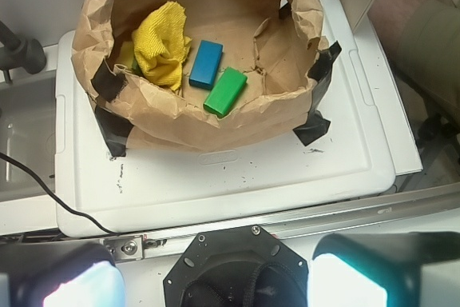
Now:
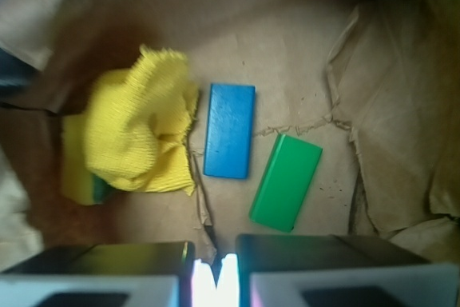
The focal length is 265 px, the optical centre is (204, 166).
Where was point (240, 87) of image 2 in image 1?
[214, 44]
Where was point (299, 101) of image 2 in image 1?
[240, 59]
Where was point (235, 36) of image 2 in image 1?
[214, 26]
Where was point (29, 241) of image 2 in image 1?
[110, 44]
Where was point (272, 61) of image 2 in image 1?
[230, 40]
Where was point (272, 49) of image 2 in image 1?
[231, 35]
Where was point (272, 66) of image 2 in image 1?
[230, 42]
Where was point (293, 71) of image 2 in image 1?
[240, 46]
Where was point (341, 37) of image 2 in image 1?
[260, 27]
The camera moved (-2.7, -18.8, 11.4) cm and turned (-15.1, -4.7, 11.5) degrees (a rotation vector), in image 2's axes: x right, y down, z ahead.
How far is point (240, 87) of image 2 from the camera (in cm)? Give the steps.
Same point in image 1: (214, 44)
Lens distortion: small
With the camera's turn undone = (214, 44) rotated by (15.1, 4.7, -11.5) degrees = (203, -57)
Shift in y = -57 - 87 = -144 px
Pixels from centre = -57 - 166 = -223 px
Depth = (focal length * move down - pixels from centre * move ahead) / shift = (265 * (-18.8) - (-223) * 11.4) / (-144) = (-4982 - (-2542.2)) / (-144) = -2439.8 / (-144) = 16.9 cm
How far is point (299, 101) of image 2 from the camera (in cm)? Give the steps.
Same point in image 1: (240, 59)
Lens distortion: small
With the camera's turn undone = (240, 59) rotated by (15.1, 4.7, -11.5) degrees = (236, -45)
Shift in y = -45 - 101 = -146 px
Pixels from centre = -45 - 166 = -211 px
Depth = (focal length * move down - pixels from centre * move ahead) / shift = (265 * (-18.8) - (-211) * 11.4) / (-146) = (-4982 - (-2405.4)) / (-146) = -2576.6 / (-146) = 17.6 cm
